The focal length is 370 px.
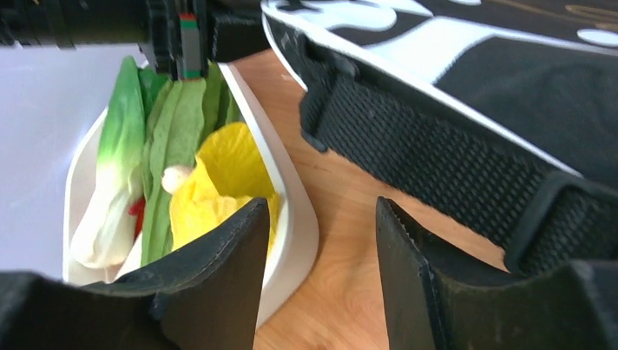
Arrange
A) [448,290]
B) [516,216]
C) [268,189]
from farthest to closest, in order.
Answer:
[268,189] > [516,216] > [448,290]

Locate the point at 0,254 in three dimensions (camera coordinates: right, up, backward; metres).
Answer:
(-0.382, -0.097, -0.475)

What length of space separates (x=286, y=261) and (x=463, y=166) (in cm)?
18.4

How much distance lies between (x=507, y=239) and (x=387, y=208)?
44 millimetres

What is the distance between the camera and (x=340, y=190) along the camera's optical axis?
32.6cm

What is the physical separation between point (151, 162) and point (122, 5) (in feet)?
0.809

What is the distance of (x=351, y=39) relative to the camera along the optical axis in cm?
11.6

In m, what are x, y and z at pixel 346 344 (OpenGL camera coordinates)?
(0.028, -0.125, -0.278)

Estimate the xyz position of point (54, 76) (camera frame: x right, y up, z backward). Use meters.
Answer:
(-0.309, 0.119, -0.456)

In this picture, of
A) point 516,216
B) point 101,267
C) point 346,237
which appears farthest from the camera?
point 101,267

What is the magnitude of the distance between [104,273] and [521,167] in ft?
1.417

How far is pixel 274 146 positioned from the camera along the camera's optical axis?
0.312 m

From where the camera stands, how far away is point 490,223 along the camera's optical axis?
0.091 m

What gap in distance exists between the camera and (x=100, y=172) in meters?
0.414

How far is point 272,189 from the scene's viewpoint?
0.925ft

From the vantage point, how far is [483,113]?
0.093 metres

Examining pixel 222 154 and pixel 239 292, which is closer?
pixel 239 292

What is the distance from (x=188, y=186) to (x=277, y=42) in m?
0.144

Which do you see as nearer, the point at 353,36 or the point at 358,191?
the point at 353,36

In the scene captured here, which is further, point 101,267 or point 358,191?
point 101,267

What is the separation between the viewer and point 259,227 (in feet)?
0.427

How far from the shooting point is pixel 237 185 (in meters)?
0.275

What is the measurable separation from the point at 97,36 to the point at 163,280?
0.150 meters
